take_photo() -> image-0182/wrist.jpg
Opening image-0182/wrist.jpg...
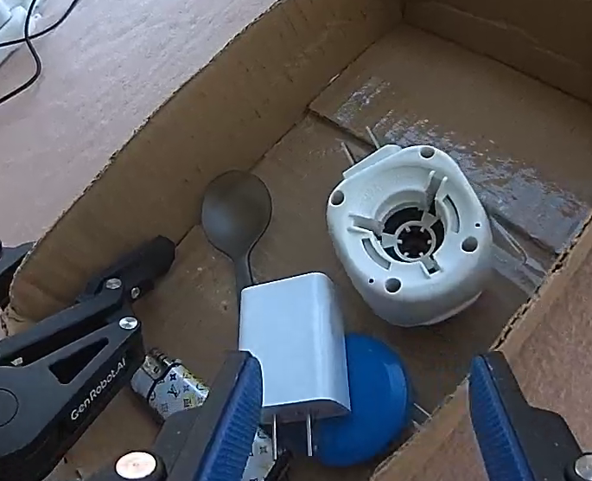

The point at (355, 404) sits 17.7 centimeters from the camera.
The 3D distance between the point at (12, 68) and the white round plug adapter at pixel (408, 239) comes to 44.1 centimeters.
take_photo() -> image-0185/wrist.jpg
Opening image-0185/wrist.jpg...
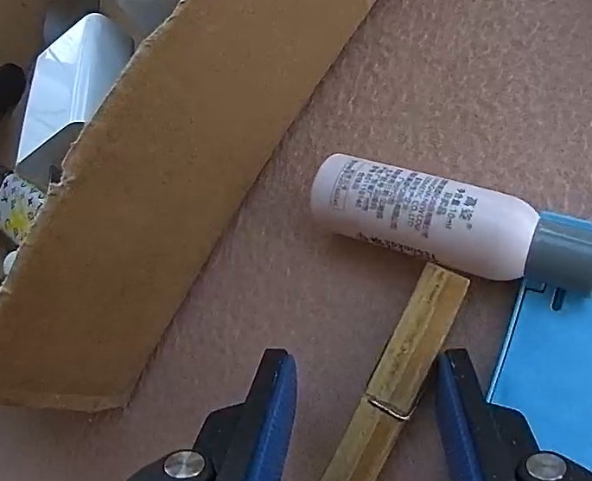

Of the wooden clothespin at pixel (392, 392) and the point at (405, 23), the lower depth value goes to the wooden clothespin at pixel (392, 392).
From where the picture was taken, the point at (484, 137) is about 13.4 centimeters away.
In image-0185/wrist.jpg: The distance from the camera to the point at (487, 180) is 13.1 centimeters.
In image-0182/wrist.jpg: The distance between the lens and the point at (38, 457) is 14.6 centimeters.
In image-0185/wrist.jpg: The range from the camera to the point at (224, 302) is 15.5 centimeters.
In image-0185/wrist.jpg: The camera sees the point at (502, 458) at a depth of 7.7 centimeters.
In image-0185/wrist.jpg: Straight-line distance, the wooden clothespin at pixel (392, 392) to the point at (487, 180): 5.9 centimeters.
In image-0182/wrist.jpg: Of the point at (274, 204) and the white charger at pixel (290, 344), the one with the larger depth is the point at (274, 204).
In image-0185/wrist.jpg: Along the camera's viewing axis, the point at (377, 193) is 12.2 centimeters out.
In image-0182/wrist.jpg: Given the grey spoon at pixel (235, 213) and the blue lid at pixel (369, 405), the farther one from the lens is the grey spoon.
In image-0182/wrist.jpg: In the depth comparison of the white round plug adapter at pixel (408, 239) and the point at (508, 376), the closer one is the point at (508, 376).
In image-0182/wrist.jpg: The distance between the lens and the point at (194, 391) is 20.9 centimeters.
